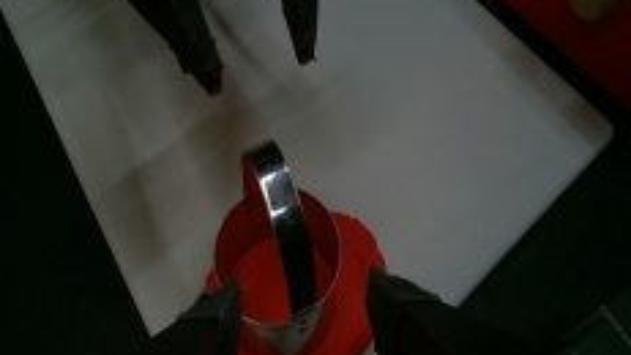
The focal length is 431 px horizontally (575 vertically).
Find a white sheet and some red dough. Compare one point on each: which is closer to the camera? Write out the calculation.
White sheet: at (451, 85), depth: about 27.0 cm
Red dough: at (342, 337), depth: about 20.8 cm
Comparison: 20.8 < 27.0
Closer: red dough
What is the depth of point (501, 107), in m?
0.261
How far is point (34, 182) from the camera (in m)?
0.272
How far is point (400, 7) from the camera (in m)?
0.297
